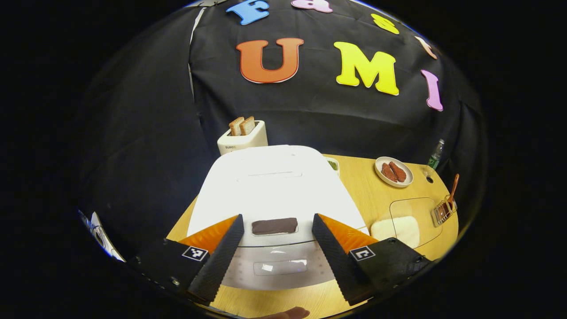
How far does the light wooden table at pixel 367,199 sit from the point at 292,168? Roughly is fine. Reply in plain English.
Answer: Going straight from the point at 292,168 to the light wooden table at pixel 367,199 covers 316 mm.
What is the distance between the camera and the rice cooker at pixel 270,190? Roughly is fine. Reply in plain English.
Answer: The depth at the rice cooker at pixel 270,190 is 194 mm.
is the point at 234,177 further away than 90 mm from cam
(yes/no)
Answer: yes
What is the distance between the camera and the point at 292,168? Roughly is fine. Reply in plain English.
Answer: The image puts the point at 292,168 at a depth of 234 mm.
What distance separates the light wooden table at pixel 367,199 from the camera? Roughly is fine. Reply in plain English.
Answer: In this image, the depth of the light wooden table at pixel 367,199 is roughly 377 mm.
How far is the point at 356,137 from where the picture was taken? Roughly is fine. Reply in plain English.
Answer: The distance from the camera to the point at 356,137 is 620 mm.
